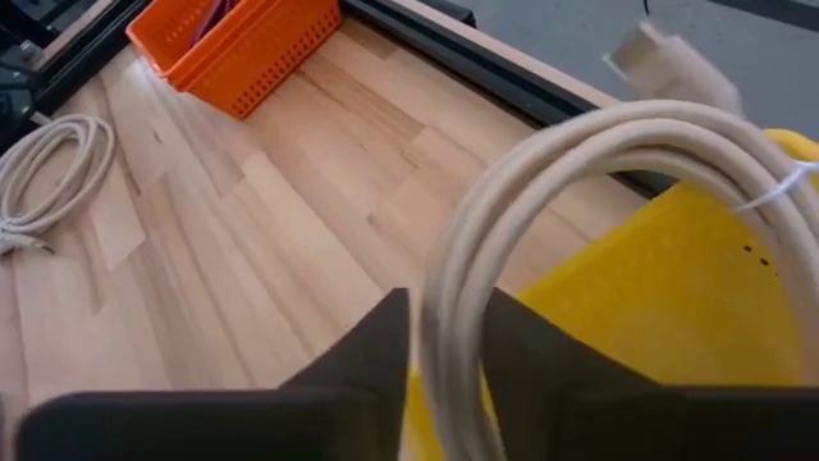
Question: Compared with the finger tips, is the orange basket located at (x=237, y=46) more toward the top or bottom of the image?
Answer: Top.

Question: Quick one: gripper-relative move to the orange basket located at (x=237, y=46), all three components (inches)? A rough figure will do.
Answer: Left by 5 inches, up by 3 inches and forward by 9 inches.

